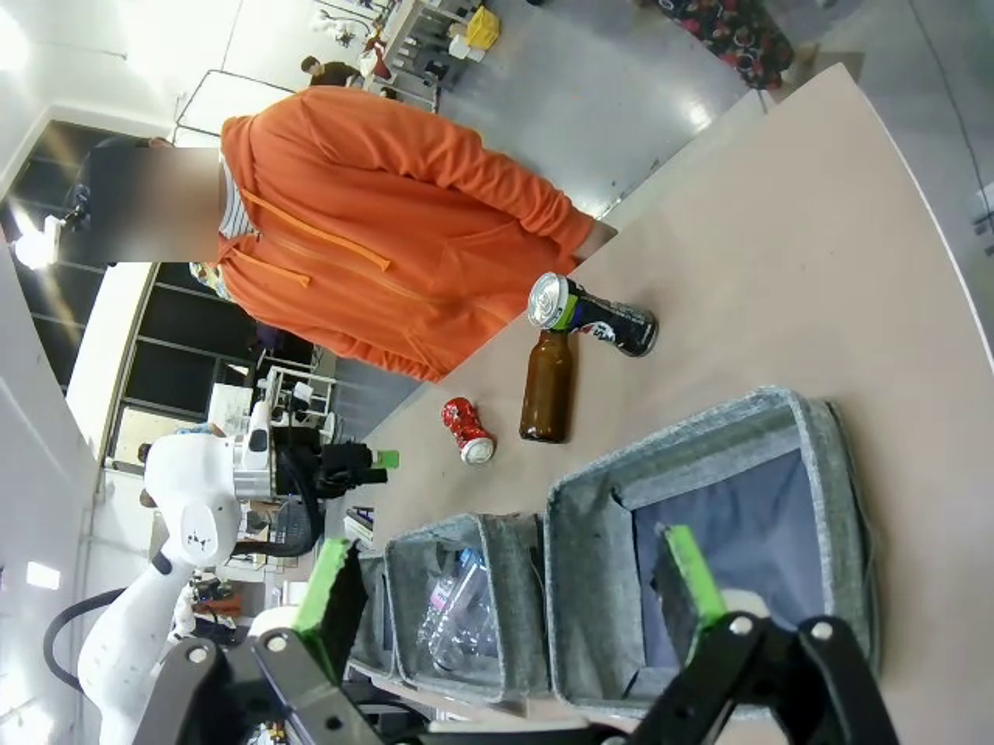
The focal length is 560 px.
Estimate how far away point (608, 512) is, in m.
0.55
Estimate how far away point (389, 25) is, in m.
4.41
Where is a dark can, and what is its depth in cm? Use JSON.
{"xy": [561, 306], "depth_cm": 51.8}
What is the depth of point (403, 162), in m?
0.80
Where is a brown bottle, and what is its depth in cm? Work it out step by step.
Position in the image: (547, 402)
Opposite edges: (527, 383), (570, 389)
Span in the image = sqrt((570 - 527)^2 + (389 - 383)^2) = 43 px
Real span: about 5.3 cm
Depth = focal length * real span / span in the image = 560 * 5.3 / 43 = 69.0 cm
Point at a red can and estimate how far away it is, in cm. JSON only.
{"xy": [460, 418], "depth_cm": 86.0}
